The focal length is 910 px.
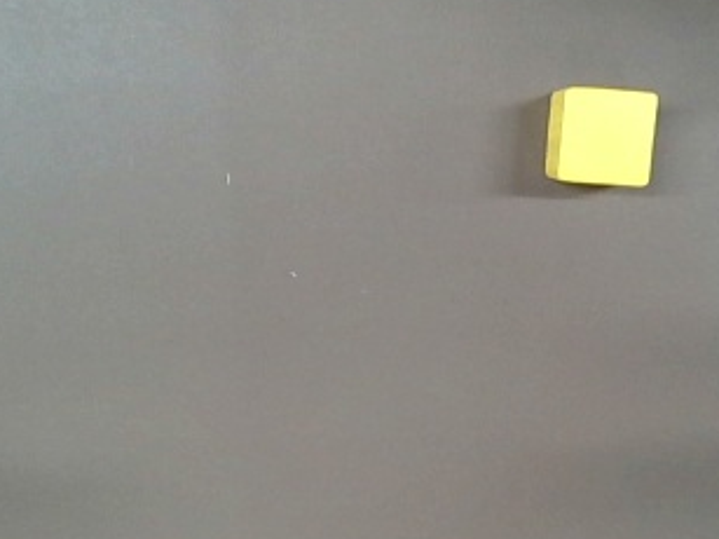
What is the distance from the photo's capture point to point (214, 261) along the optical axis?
55.4 cm

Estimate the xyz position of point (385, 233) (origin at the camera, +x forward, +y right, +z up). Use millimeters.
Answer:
(547, 16, 21)

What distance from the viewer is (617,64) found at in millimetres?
527

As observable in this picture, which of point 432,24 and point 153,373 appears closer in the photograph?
point 432,24

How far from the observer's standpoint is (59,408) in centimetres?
57.2

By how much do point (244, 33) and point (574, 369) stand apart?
0.279m

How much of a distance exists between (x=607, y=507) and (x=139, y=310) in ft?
1.047

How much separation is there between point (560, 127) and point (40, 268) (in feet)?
1.043

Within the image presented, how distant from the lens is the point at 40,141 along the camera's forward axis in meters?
0.549

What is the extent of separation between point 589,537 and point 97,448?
1.048ft

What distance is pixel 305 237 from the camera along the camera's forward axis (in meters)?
0.550

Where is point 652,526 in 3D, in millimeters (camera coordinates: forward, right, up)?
(564, 188, -165)

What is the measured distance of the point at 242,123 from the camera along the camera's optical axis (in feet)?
1.778

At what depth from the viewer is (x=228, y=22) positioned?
534 mm

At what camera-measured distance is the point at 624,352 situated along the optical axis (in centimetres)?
54.9

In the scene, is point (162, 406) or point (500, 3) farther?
point (162, 406)

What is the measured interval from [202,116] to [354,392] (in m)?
0.188

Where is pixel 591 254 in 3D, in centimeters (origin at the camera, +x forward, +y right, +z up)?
(54.2, 14.0, 0.9)

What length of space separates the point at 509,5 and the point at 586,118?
9.1 cm

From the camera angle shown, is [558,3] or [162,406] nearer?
[558,3]

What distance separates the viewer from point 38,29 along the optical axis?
54.0 centimetres
